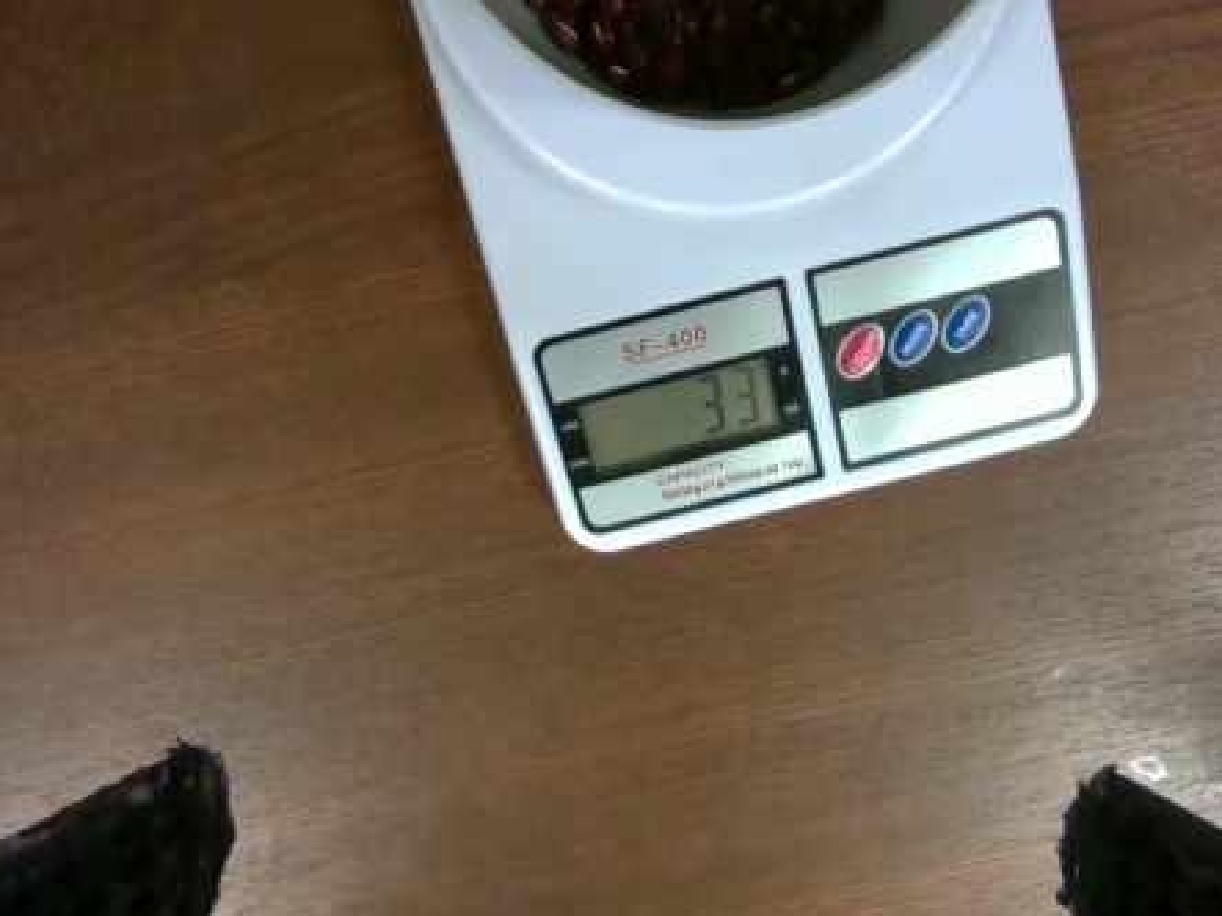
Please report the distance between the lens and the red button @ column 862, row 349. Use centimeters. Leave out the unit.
23.9
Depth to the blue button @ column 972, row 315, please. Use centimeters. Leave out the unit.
23.8
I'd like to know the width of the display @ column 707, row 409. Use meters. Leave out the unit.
0.019
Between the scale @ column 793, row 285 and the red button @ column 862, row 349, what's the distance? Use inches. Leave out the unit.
1.0
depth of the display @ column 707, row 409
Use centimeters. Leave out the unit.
24.2
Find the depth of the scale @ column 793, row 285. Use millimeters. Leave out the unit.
233
